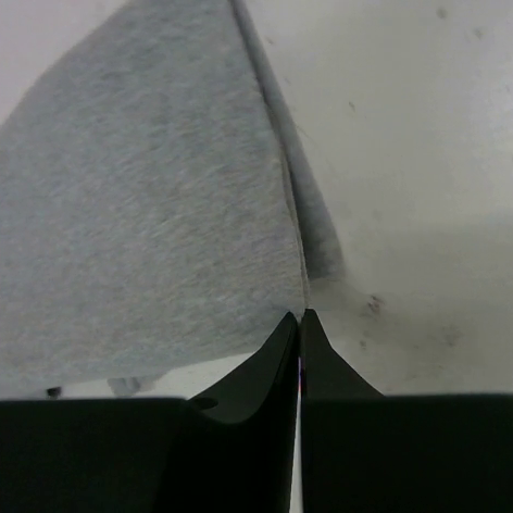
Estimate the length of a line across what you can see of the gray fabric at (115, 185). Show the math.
Actual size ≈ 18.9 cm
Opposite edges: (95, 32), (141, 374)
Size in pixels = √((141 - 95)² + (374 - 32)²) = 345 px
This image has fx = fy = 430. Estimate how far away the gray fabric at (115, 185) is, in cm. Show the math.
Depth = focal length · actual size / size in pixels = 430 · 18.9 / 345 = 23.6 cm
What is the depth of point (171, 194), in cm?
21.2
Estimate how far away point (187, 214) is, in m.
0.21
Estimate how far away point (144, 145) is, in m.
0.21
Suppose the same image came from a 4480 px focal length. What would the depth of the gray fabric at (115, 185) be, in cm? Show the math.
Depth = focal length · actual size / size in pixels = 4480 · 18.9 / 345 = 245.4 cm
